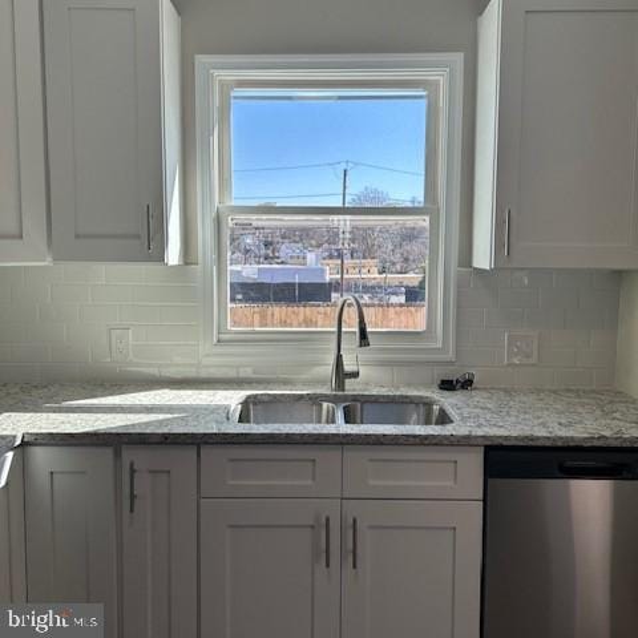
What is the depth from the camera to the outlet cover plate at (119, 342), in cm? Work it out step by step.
Edges: (119, 327), (119, 361)
Actual size parallel to the image plane ≈ 13.4 cm
Apparent size = 361 - 327 = 34 px
Focal length ≈ 630 px
Depth = focal length × actual size / apparent size = 630 × 13.4 / 34 = 248.3 cm
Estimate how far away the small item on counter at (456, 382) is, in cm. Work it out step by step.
Edges: (437, 383), (474, 380)
Actual size parallel to the image plane ≈ 14.0 cm
Apparent size = √((474 - 437)² + (383 - 380)²) = 37 px
Depth = focal length × actual size / apparent size = 630 × 14.0 / 37 = 238.4 cm
